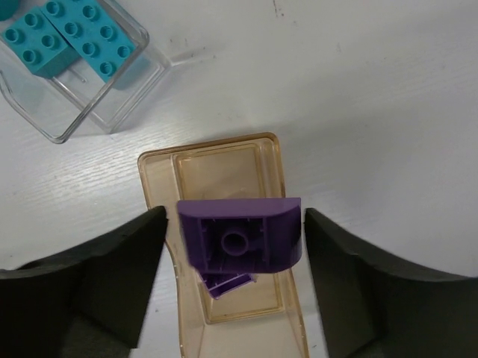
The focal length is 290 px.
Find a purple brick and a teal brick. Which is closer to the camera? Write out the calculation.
Purple brick: pixel (231, 235), depth: about 12.9 cm
Teal brick: pixel (32, 37), depth: about 18.9 cm
Depths: 12.9 < 18.9
Closer to the camera: purple brick
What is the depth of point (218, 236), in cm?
13.1
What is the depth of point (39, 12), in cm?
18.8
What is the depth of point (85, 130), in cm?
22.1
